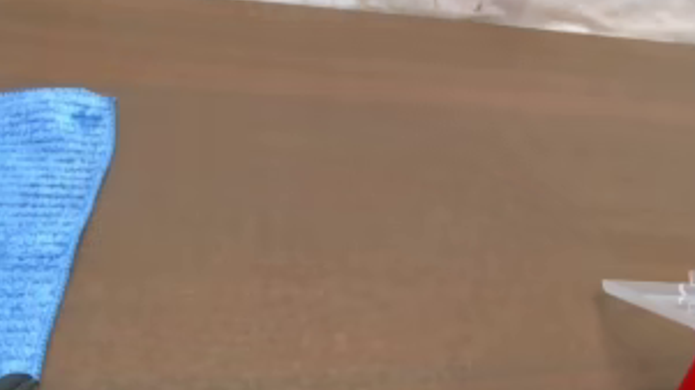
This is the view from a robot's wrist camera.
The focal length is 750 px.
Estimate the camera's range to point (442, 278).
37.1 cm
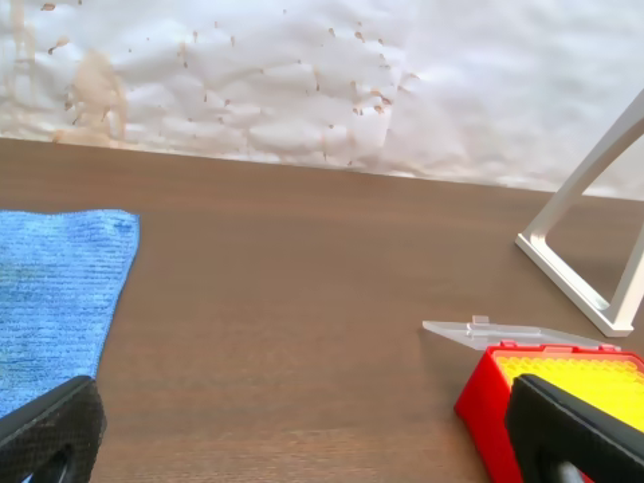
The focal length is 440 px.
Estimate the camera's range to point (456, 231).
55.7 cm
